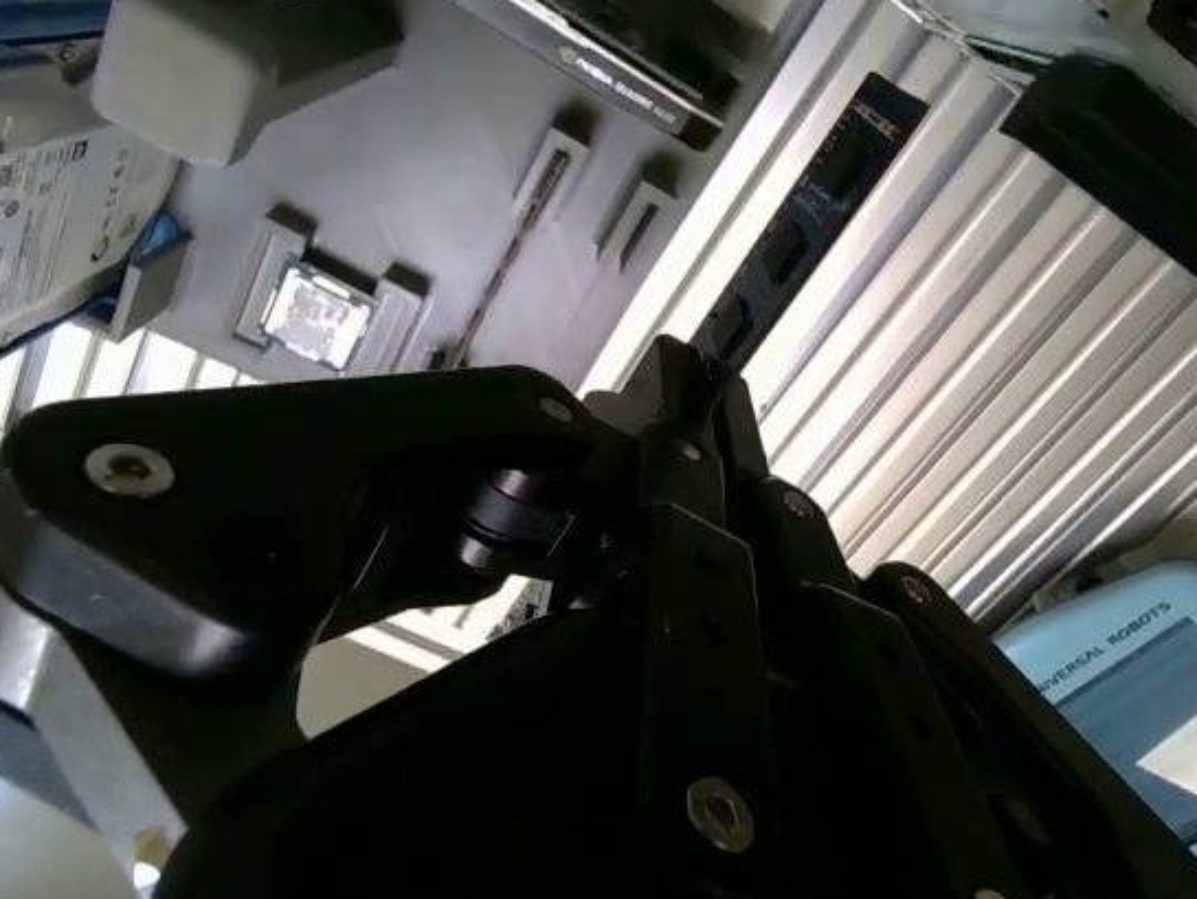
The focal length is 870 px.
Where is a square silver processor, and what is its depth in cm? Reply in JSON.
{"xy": [317, 317], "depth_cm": 33.4}
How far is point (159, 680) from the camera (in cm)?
6.6
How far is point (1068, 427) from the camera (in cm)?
38.1
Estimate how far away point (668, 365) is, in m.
0.148
